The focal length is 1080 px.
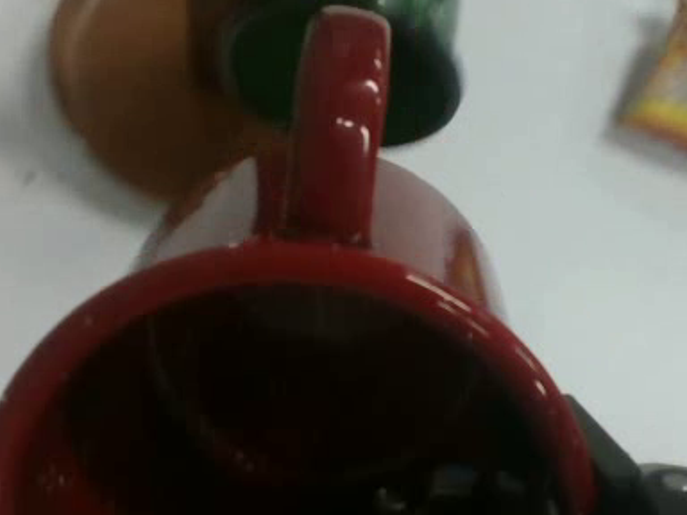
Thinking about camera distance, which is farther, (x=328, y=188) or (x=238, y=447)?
(x=238, y=447)

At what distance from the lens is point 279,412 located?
20.9 centimetres

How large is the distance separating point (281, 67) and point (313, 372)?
0.711 feet

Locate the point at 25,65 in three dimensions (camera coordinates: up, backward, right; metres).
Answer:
(0.086, -0.488, -0.142)

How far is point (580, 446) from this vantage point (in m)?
0.144

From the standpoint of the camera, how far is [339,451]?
0.210 meters

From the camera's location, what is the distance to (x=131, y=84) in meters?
0.475

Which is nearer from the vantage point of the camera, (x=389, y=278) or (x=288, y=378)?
(x=389, y=278)

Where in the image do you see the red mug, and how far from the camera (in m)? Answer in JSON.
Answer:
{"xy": [287, 439], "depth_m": 0.210}

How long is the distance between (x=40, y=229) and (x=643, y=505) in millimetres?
372

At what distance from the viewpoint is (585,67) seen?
52.0cm

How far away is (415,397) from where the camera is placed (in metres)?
0.206

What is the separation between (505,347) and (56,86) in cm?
37.7

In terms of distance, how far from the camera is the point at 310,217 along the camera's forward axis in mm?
136

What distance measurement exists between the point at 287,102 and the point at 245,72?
0.020m

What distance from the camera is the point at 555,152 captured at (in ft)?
1.651

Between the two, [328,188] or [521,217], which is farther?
[521,217]

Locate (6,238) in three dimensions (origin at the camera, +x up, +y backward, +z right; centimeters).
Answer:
(0.8, -46.2, -14.3)
